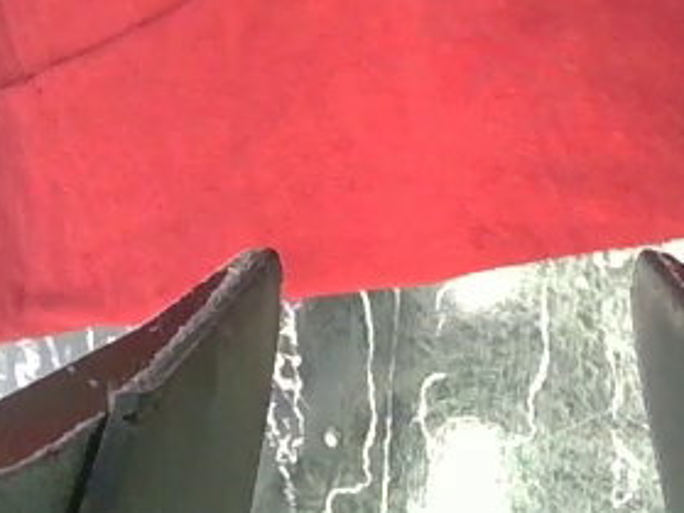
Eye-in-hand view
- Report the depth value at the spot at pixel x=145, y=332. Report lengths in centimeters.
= 11.4
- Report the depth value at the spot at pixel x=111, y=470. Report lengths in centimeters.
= 8.4
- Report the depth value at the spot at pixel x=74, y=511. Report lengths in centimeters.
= 7.8
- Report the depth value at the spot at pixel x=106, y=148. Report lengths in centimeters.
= 41.1
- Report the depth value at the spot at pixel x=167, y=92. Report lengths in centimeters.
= 36.3
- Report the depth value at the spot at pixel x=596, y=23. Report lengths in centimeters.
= 22.2
